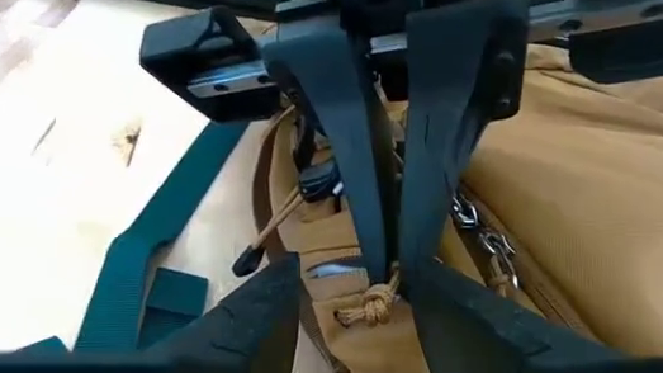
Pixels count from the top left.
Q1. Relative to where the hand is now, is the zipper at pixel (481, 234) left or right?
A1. right

